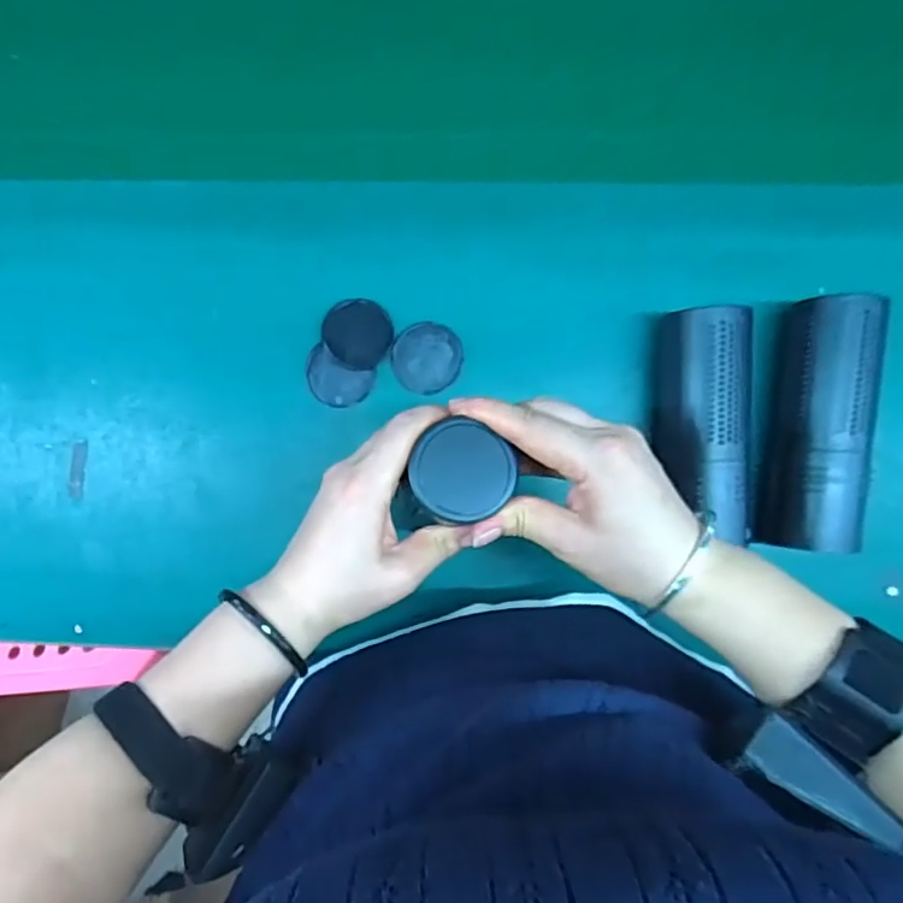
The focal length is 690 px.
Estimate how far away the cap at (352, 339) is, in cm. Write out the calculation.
Edge pixels: (320, 334), (394, 334)
Actual size ~ 5.3 cm
Apparent size = 394 - 320 = 74 px
Depth = focal length * actual size / apparent size = 690 * 5.3 / 74 = 49.4 cm
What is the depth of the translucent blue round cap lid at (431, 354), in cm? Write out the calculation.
Edge pixels: (426, 321), (426, 396)
Actual size ~ 5.4 cm
Apparent size = 396 - 321 = 75 px
Depth = focal length * actual size / apparent size = 690 * 5.4 / 75 = 49.7 cm
